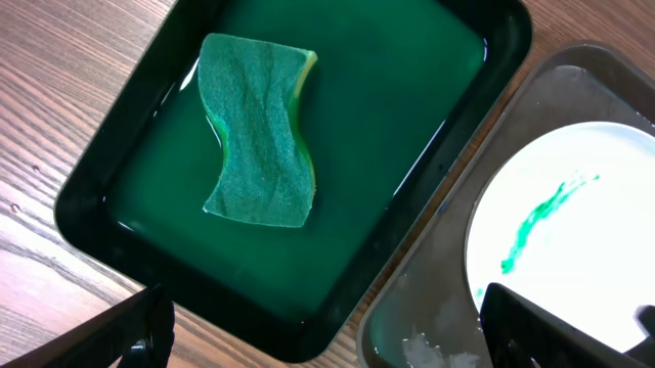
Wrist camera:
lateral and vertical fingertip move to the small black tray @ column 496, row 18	Right: 11.1 cm, then up: 7.5 cm
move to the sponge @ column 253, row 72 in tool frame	Left: 4.4 cm, then up: 4.6 cm, then forward: 13.4 cm
